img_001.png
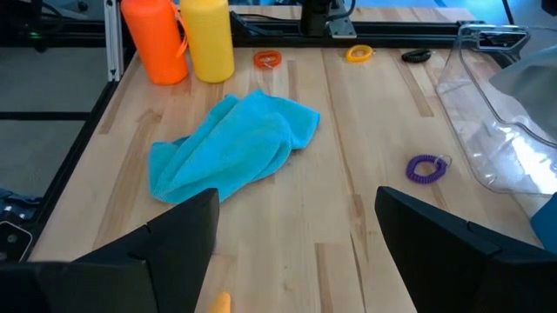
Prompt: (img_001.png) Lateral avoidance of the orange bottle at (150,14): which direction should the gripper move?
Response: right

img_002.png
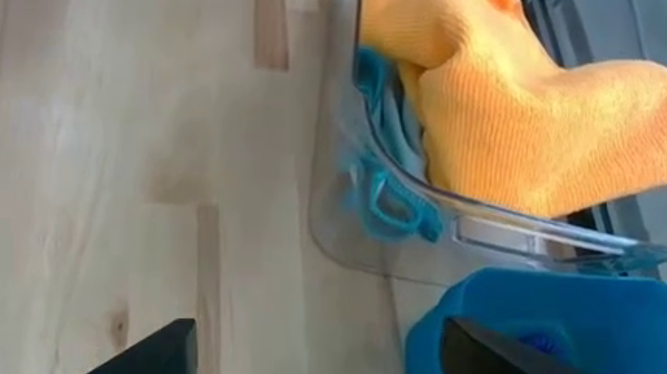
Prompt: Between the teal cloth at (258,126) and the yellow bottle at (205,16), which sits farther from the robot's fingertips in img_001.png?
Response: yellow bottle

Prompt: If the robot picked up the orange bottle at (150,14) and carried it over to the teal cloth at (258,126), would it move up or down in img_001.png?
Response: down

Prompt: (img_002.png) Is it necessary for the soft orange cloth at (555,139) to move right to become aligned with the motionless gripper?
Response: no

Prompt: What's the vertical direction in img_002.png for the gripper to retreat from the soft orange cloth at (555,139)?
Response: down

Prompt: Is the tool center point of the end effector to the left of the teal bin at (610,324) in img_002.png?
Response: yes

